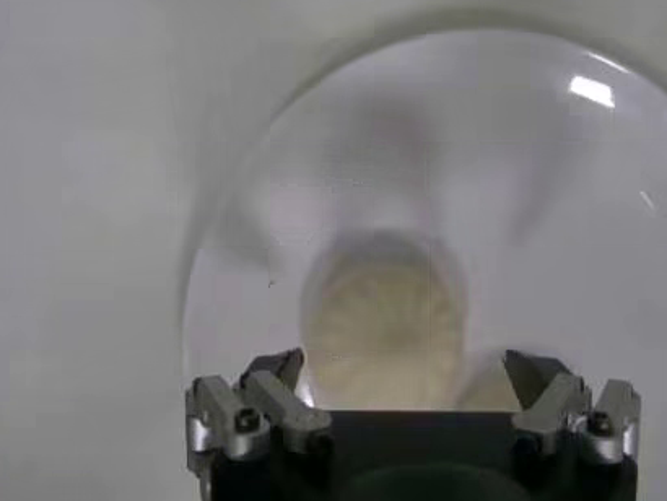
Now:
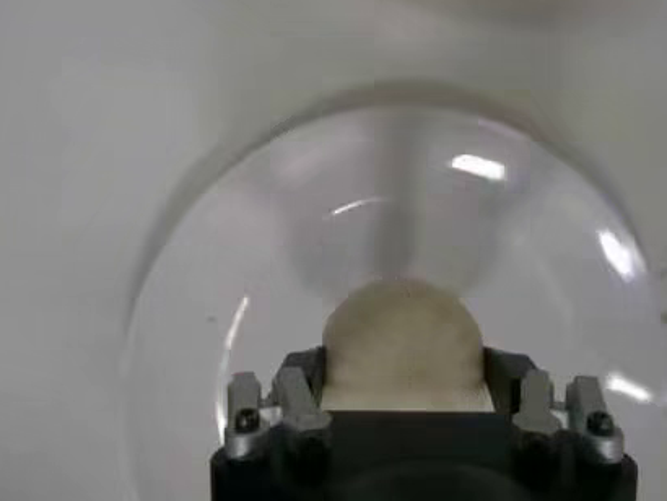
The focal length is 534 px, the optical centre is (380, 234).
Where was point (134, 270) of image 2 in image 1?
[183, 241]
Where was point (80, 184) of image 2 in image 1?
[112, 148]
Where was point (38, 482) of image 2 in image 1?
[100, 492]
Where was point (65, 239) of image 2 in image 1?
[102, 213]
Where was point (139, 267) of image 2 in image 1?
[188, 237]
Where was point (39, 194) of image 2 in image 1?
[67, 163]
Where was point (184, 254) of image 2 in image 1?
[240, 214]
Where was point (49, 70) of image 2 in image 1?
[64, 20]
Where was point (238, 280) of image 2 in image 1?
[303, 240]
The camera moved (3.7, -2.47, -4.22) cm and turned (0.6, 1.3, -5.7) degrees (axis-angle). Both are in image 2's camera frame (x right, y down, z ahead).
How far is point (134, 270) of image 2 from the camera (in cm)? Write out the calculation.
Match in image 1: (183, 241)
Lens distortion: small
Without the rotation = (183, 241) rotated by (-0.6, -1.3, 5.7) degrees = (169, 226)
Shift in y = 226 - 270 = -44 px
Pixels from centre = 226 - 234 = -8 px
Depth = (focal length × move down - pixels from centre × move ahead) / shift = (534 × (-2.47) - (-8) × (-4.22)) / (-44) = (-1318.98 - 33.76) / (-44) = -1352.74 / (-44) = 30.7 cm
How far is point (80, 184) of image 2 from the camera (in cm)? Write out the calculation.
Match in image 1: (112, 148)
Lens distortion: small
Without the rotation = (112, 148) rotated by (-0.6, -1.3, 5.7) degrees = (107, 126)
Shift in y = 126 - 184 = -58 px
Pixels from centre = 126 - 234 = -108 px
Depth = (focal length × move down - pixels from centre × move ahead) / shift = (534 × (-2.47) - (-108) × (-4.22)) / (-58) = (-1318.98 - 455.76) / (-58) = -1774.74 / (-58) = 30.6 cm
